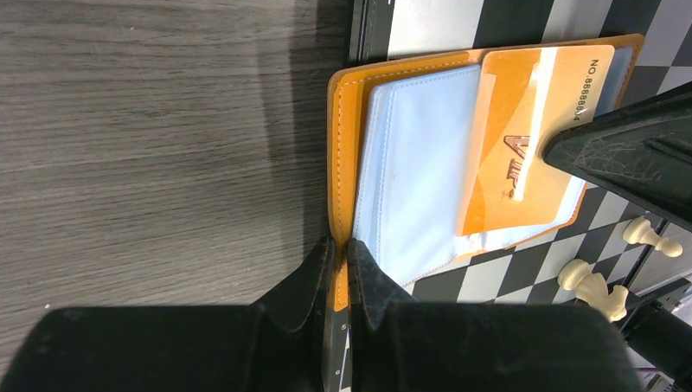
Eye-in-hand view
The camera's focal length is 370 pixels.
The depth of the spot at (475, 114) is 14.4 centimetres.
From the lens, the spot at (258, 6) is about 11.8 centimetres away.
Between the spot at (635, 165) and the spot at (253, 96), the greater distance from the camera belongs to the spot at (635, 165).
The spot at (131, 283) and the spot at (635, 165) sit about 20.7 centimetres from each other.
